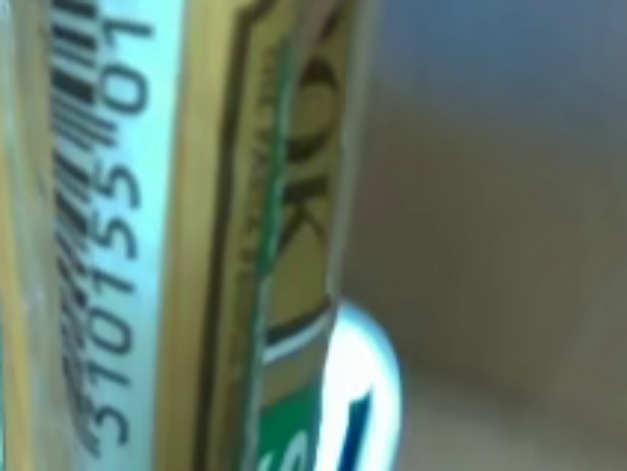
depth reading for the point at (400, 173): 11.9 inches
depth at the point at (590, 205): 11.2 inches
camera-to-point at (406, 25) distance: 10.3 inches
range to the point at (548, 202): 11.3 inches
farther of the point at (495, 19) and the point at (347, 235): The point at (347, 235)
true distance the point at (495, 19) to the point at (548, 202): 2.4 inches
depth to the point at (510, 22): 9.9 inches
